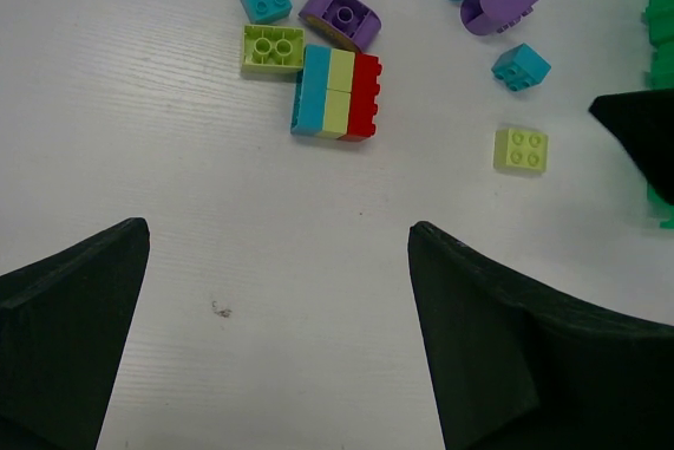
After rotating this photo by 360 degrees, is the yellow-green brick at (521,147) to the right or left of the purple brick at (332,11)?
Right.

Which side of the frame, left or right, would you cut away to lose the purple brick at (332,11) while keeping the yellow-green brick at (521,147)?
Left.

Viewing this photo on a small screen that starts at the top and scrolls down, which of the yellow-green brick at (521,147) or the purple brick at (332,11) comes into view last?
The yellow-green brick.

